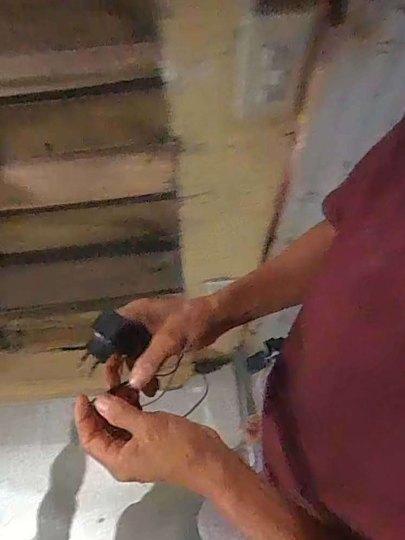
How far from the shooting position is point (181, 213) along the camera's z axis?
62.2cm

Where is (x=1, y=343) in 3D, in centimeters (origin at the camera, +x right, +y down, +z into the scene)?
(-63.2, 23.0, 121.0)

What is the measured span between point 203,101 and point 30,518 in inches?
56.03

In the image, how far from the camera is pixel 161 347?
15.13 inches

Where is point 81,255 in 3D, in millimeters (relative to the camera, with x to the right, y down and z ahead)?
(-375, -47, 1187)

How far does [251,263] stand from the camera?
79.8 centimetres

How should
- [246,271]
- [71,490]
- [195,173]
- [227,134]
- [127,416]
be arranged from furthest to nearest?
[71,490] > [246,271] > [195,173] > [227,134] > [127,416]

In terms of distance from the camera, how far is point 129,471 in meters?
0.347

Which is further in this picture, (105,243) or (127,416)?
(105,243)

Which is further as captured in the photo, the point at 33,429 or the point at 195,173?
the point at 33,429

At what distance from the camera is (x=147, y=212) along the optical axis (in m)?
1.167

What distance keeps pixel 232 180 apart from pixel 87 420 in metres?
0.373

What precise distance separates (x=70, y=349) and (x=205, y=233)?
75.1cm

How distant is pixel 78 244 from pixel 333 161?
846 mm

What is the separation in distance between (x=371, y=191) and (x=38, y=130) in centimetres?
90.1

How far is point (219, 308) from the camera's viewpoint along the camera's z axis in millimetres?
415

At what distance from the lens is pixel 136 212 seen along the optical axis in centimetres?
115.2

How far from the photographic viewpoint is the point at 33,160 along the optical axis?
1.012 meters

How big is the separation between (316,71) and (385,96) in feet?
0.273

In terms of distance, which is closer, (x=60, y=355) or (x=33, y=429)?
(x=60, y=355)

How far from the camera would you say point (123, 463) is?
34.9 cm

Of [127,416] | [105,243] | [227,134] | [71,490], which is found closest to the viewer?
[127,416]

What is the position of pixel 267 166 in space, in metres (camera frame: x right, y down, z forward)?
(0.092, -0.148, 0.545)
